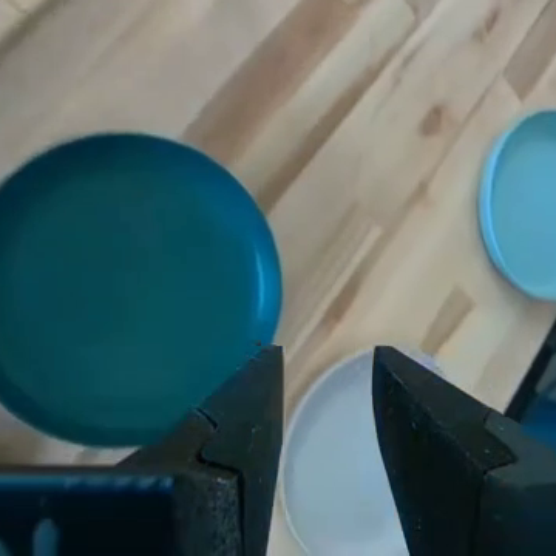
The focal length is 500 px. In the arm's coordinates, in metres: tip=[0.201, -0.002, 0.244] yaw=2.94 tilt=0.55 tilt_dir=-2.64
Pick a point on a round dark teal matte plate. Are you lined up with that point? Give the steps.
Round dark teal matte plate: at (119, 278)
Where the gripper would land: (146, 311)
Offset right in the picture ≈ -0.017 m
Offset up in the picture ≈ 0.022 m
Picture right, in the arm's axes = (cos(yaw), sin(yaw)) = (cos(2.94), sin(2.94)) = (-0.980, 0.200)
Picture up, in the arm's axes = (-sin(yaw), cos(yaw)) = (-0.200, -0.980)
Move = offset right * picture right + offset up * picture up = -0.017 * (-0.980, 0.200) + 0.022 * (-0.200, -0.980) = (0.012, -0.025) m
Target = tip + move = (0.201, -0.002) + (0.012, -0.025) = (0.213, -0.027) m
Distance to move = sqrt(0.012^2 + (-0.025)^2) = 0.028 m
Lined up (within 0.02 m)? 0.028 >= 0.02, so no
